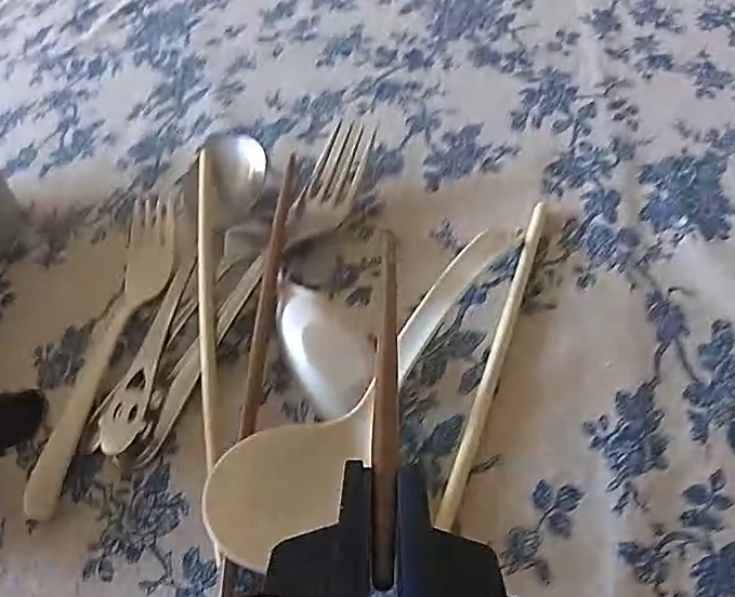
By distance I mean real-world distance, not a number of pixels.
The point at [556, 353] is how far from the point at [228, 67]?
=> About 28.8 centimeters, straight-line.
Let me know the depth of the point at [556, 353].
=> Maybe 24.4 centimeters.
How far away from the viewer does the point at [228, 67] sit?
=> Close to 41.1 centimeters.
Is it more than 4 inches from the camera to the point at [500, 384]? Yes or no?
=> yes
